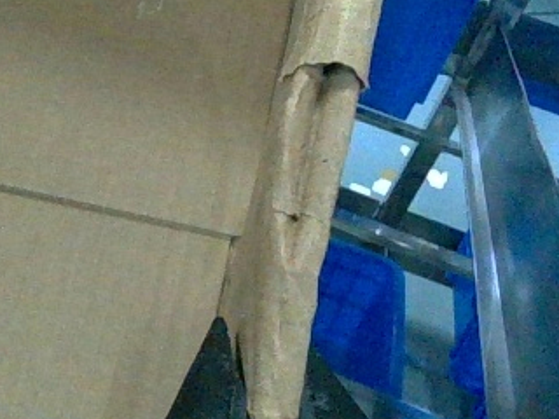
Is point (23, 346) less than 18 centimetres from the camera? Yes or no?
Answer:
No
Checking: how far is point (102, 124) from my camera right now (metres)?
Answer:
Roughly 0.277 metres
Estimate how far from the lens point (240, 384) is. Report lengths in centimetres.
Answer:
Roughly 8.5 centimetres
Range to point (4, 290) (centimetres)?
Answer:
Roughly 25.1 centimetres
